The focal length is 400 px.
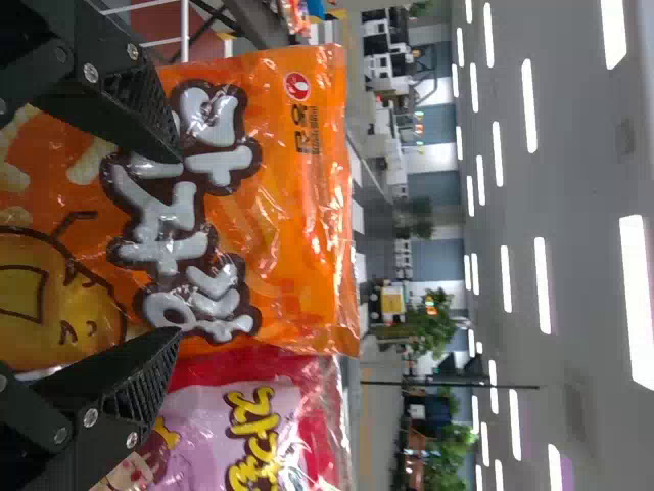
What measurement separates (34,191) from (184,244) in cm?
6.9

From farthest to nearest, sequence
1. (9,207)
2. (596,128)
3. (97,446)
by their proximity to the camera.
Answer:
(596,128) > (9,207) > (97,446)

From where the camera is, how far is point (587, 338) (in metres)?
3.56

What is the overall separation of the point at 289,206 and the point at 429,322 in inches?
254.75

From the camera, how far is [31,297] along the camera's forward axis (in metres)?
0.17

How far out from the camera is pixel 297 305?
7.86 inches

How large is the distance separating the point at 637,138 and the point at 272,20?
2.75m

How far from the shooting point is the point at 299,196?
0.20 m

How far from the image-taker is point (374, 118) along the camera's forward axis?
19.779 ft

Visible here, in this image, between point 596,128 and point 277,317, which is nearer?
point 277,317

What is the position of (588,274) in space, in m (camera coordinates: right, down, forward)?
(2.245, 0.276, 3.498)

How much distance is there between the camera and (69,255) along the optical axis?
0.18m

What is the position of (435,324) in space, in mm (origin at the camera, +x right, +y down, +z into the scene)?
(1632, 1282, 6311)

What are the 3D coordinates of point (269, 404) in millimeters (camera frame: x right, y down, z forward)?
(-31, 82, 203)

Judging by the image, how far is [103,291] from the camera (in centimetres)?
17.9

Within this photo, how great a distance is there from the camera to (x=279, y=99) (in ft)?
0.64

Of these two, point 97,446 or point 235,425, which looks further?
point 235,425

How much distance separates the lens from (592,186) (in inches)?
131.63

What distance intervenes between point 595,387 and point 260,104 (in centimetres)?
417.7

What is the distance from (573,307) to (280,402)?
4294 mm

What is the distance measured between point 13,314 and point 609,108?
12.412ft

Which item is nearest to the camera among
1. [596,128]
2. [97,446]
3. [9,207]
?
[97,446]
